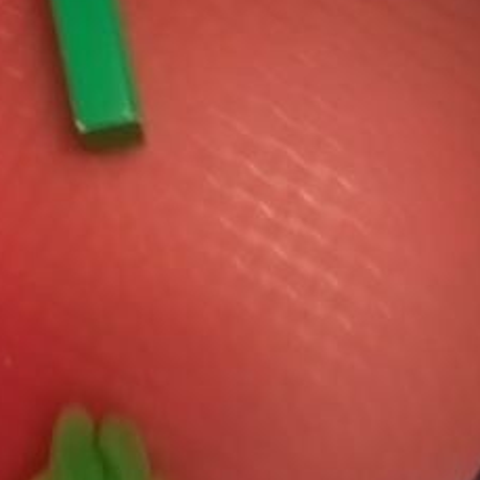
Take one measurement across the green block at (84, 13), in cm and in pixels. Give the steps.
Real size ≈ 1.4 cm
Edge pixels: (56, 19), (116, 7)
Apparent size = √((116 - 56)² + (19 - 7)²) = 61 px
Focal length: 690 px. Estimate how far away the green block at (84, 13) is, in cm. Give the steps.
Depth = focal length · real size / apparent size = 690 · 1.4 / 61 = 15.8 cm
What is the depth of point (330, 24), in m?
0.20
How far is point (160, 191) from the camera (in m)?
0.19
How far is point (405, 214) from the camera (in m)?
0.19
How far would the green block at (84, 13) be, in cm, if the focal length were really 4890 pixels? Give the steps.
Depth = focal length · real size / apparent size = 4890 · 1.4 / 61 = 112.2 cm
